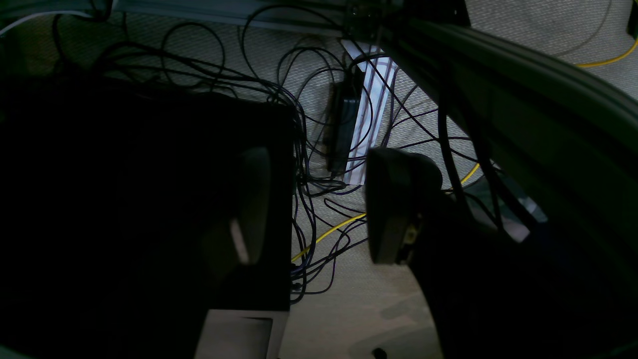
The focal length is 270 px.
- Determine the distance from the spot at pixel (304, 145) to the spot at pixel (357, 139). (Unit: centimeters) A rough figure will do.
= 13
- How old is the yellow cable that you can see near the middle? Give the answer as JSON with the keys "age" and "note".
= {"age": null, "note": "can't tell the cable's age from a photo"}
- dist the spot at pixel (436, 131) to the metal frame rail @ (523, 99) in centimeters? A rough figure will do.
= 57
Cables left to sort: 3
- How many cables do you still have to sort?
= 3 cables
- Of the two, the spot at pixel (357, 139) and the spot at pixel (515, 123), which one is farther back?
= spot at pixel (357, 139)
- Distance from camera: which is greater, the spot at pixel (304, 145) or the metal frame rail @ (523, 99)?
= spot at pixel (304, 145)
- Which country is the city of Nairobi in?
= Kenya
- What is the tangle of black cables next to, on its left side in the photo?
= The tangle of black cables is next to a large, dark, box-like shape.
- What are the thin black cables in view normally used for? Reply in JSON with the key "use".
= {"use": "carrying electrical power or signals between devices"}
